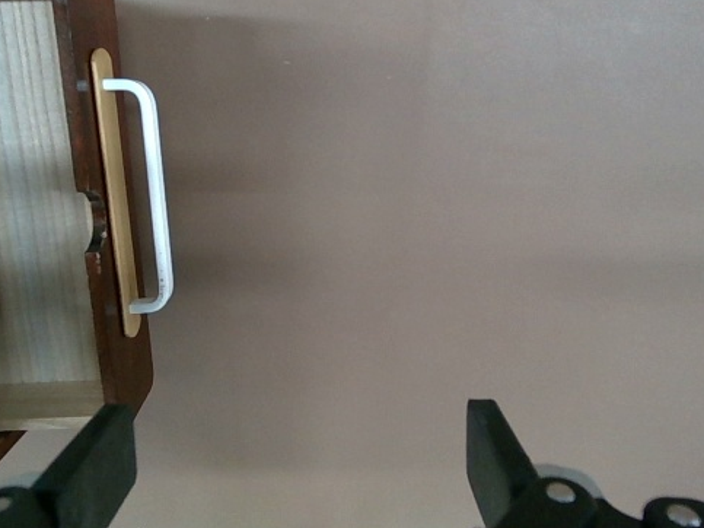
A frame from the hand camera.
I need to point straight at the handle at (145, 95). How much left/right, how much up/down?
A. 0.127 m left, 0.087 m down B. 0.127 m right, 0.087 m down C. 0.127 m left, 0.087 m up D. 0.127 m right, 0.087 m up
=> C
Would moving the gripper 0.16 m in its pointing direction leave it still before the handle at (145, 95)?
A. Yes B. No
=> A
